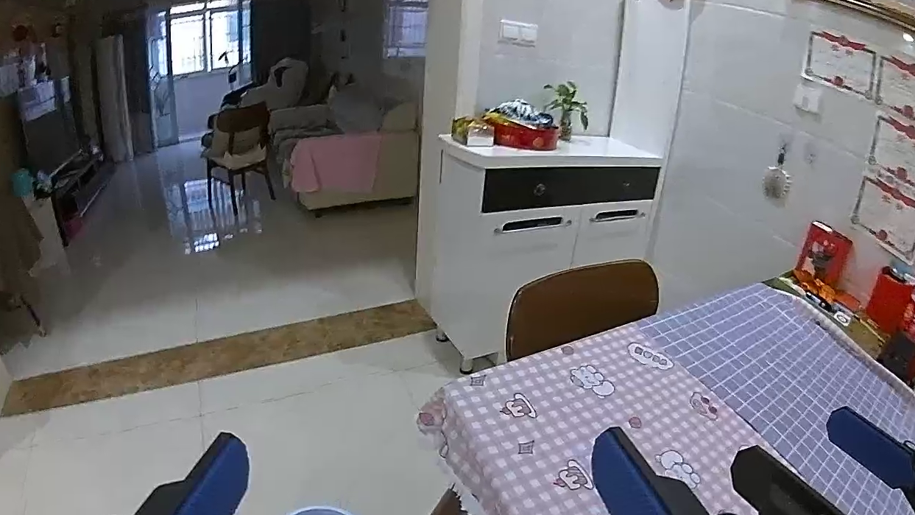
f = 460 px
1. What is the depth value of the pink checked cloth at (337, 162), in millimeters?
roughly 2952 millimeters
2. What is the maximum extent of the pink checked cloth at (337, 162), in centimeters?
roughly 59.7 centimeters
